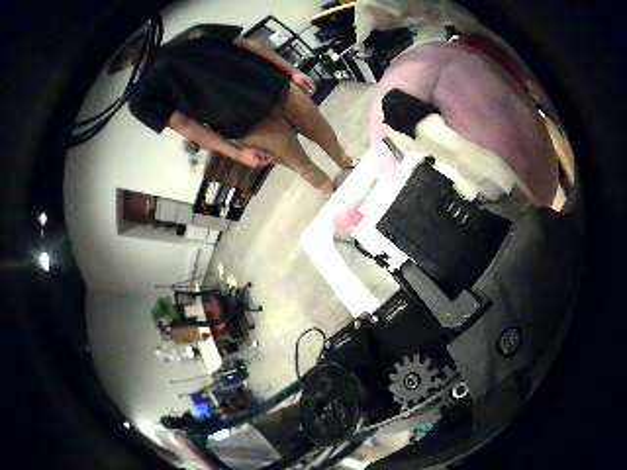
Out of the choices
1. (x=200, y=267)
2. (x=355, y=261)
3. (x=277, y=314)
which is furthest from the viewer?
(x=200, y=267)

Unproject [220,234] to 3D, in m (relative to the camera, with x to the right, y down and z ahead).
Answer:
(-1.902, 0.056, 2.824)

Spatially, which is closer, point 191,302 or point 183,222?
point 183,222

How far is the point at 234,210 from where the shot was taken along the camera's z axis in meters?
2.305

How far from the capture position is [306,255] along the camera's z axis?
1445 millimetres

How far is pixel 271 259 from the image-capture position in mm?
1753

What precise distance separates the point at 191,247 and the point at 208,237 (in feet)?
1.405

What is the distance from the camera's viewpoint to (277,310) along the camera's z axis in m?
1.570

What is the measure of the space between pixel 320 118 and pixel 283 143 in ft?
0.834

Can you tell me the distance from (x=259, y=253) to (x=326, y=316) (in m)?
1.181

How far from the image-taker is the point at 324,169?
4.675ft

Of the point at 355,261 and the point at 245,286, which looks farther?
the point at 245,286

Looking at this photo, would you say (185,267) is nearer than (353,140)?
No

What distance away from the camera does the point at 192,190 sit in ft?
5.585

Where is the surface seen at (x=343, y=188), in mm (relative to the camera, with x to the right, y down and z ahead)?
(96, -123, 412)

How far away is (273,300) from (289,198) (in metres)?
1.230

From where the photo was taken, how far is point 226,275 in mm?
2471

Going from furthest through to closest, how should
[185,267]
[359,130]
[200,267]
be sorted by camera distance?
[200,267], [185,267], [359,130]

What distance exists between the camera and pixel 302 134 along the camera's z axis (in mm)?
761

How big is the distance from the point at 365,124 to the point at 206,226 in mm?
2797

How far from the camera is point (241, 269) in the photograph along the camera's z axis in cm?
214.6

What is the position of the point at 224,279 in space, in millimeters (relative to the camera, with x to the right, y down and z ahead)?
(-1652, 916, 2511)

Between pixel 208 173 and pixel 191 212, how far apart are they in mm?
800
